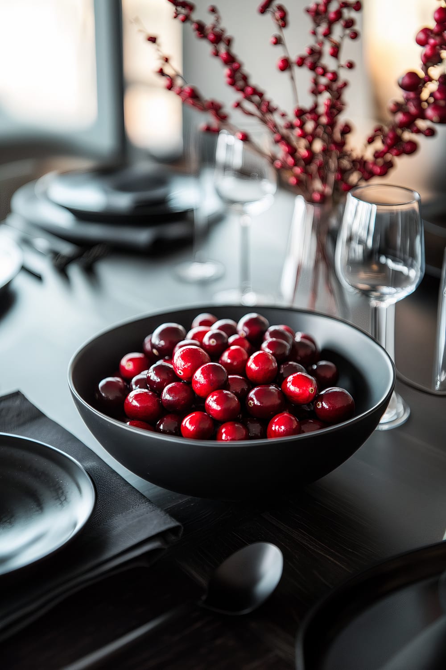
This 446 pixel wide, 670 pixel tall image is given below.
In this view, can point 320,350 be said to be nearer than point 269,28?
Yes

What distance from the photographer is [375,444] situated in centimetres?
70

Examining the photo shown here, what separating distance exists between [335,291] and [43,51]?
2276mm

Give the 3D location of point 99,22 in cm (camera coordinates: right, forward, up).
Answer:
(-52, 276, 131)

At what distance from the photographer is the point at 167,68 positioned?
276cm

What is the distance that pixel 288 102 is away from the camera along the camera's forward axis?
2391 mm

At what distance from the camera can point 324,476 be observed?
2.09 ft

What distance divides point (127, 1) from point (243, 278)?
2.14 metres

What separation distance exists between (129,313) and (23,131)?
2075 mm

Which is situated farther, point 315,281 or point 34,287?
point 34,287

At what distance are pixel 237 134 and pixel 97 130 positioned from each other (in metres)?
2.27

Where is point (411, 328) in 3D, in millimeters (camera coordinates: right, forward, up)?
(272, 946, 9)

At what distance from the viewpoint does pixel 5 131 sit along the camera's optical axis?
2695 millimetres

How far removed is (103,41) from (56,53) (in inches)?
8.3

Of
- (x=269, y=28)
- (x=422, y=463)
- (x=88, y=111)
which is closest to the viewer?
(x=422, y=463)

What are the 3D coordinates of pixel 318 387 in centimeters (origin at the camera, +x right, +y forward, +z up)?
(10, 67, -5)

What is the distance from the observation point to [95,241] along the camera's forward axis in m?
1.21

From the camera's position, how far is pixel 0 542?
50 centimetres

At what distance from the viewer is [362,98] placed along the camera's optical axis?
75.3 inches

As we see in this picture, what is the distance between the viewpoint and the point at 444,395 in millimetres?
789

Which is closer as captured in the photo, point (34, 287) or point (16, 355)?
point (16, 355)

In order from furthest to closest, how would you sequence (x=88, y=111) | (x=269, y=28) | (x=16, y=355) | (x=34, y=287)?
(x=88, y=111)
(x=269, y=28)
(x=34, y=287)
(x=16, y=355)

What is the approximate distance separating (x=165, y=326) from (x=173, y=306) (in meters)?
0.32
